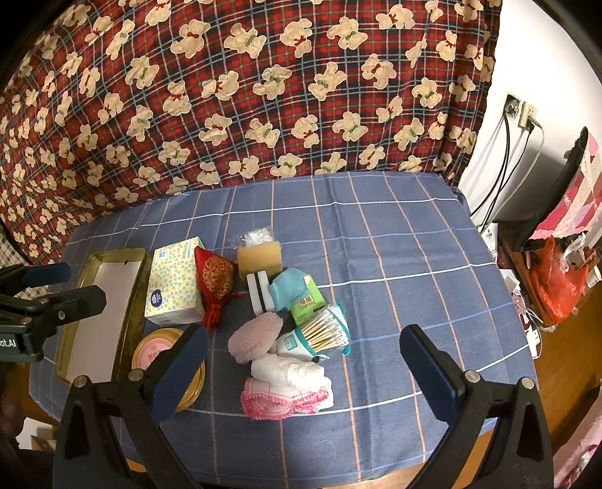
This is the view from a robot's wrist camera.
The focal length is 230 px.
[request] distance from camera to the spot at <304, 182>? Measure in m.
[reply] 0.509
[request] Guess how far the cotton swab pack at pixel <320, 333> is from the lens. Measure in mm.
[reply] 263
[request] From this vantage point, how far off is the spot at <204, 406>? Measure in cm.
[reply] 24.3
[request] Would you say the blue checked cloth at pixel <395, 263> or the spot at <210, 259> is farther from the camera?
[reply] blue checked cloth at pixel <395, 263>
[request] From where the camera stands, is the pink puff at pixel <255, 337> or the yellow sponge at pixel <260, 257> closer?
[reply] pink puff
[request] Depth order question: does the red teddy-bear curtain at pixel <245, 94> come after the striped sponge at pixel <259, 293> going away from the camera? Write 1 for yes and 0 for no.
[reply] 1
